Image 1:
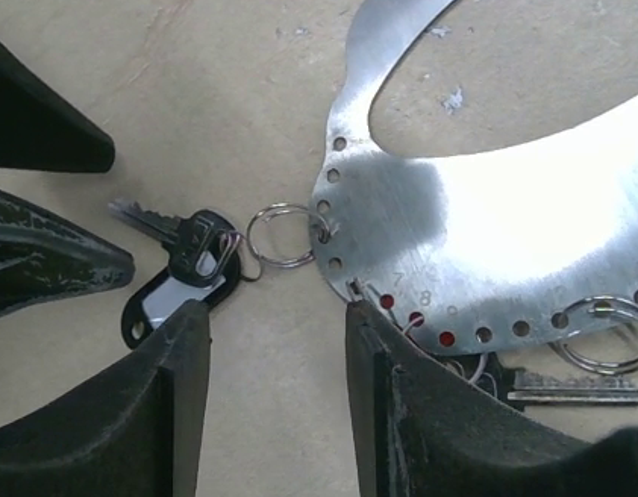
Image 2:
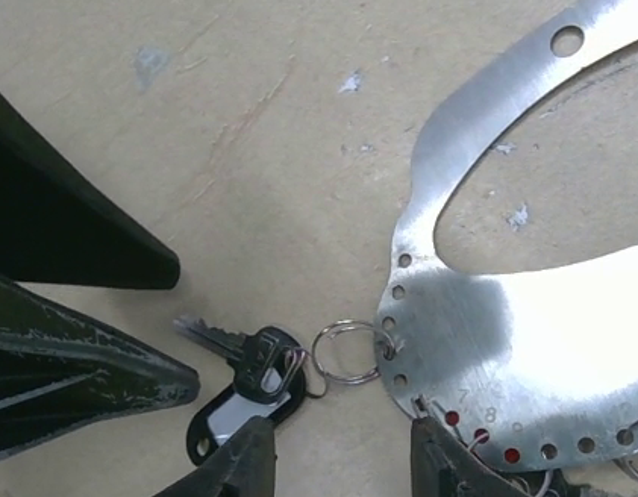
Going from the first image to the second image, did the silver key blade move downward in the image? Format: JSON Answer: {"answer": "yes"}
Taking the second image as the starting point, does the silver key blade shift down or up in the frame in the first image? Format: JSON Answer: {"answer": "up"}
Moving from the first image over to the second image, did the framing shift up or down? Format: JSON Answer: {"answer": "up"}
